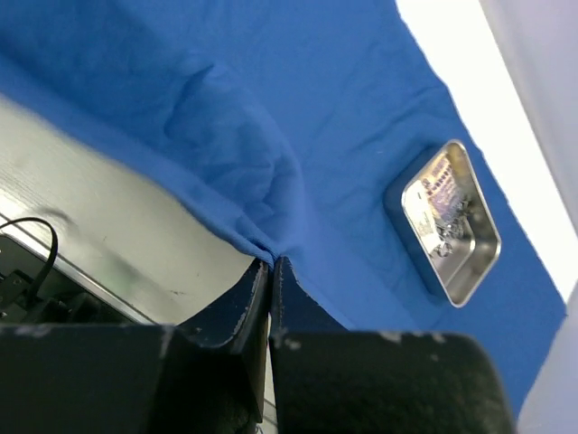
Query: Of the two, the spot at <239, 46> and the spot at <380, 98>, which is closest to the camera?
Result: The spot at <239, 46>
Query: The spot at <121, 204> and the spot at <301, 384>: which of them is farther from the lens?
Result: The spot at <121, 204>
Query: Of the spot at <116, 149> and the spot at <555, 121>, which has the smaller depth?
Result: The spot at <116, 149>
